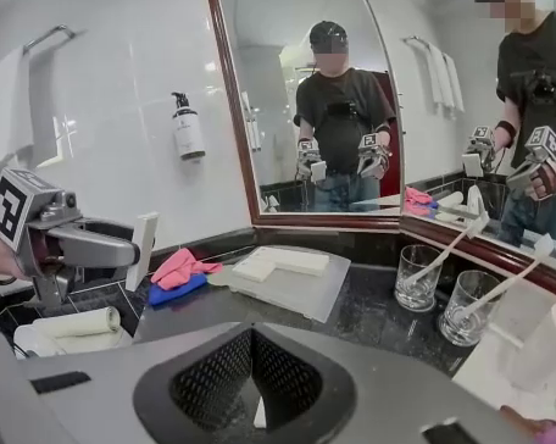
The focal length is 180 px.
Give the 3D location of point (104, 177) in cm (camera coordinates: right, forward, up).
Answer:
(-46.2, 36.2, 12.6)

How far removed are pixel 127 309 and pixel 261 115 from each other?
0.738 meters

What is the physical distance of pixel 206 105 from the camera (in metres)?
0.422

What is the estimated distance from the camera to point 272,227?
51.9 cm

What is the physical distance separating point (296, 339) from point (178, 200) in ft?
1.590

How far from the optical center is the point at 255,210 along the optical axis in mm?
528

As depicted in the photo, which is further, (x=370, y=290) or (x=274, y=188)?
(x=274, y=188)

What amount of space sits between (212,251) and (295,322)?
0.330 m

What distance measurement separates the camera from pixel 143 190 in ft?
1.362

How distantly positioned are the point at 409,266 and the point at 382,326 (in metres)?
0.111

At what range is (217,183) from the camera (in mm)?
487

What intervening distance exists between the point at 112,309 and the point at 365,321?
715 millimetres

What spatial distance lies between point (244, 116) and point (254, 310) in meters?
0.474

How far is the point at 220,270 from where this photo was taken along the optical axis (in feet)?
1.653

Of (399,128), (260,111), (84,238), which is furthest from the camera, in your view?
(260,111)

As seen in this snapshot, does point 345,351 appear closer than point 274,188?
Yes

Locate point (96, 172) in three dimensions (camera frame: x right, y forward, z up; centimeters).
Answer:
(-48.2, 35.0, 14.0)

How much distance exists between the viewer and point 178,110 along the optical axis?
0.354m

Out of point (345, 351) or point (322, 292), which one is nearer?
point (345, 351)

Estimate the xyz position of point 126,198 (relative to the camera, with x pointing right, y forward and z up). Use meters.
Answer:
(-0.410, 0.400, 0.069)

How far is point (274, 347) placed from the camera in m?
0.081

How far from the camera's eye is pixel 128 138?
367mm

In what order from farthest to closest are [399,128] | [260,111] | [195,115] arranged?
[260,111] → [195,115] → [399,128]
